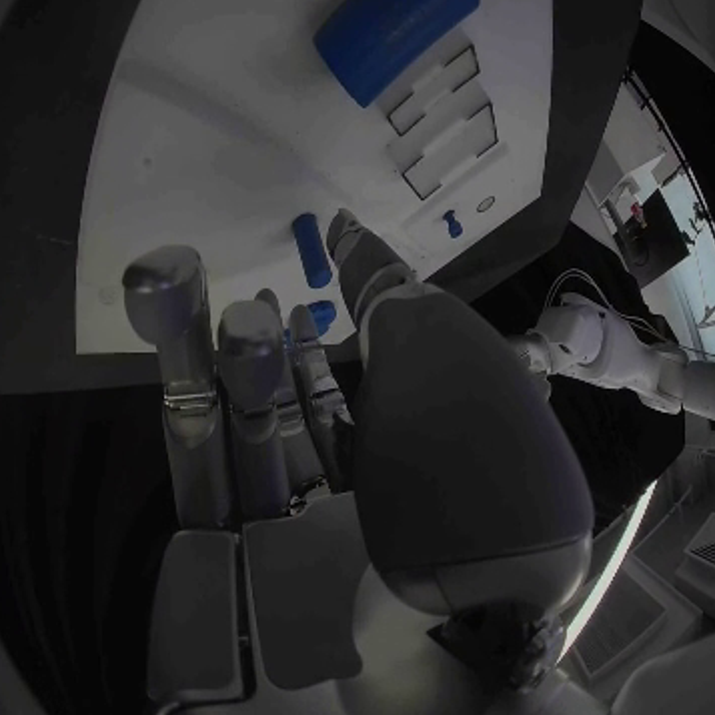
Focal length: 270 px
What depth would a depth sensor at the camera report for pixel <409, 125>? (Unit: millimeters) Roughly is fine.
Depth: 125 mm.
Work out how far pixel <401, 183> is from the board seen at <167, 151>. (Unit: millimeters) Roughly is fine.
Around 155 mm.
Depth to pixel <259, 111>, please. (Unit: millimeters) Roughly is fine.
Its depth is about 99 mm.
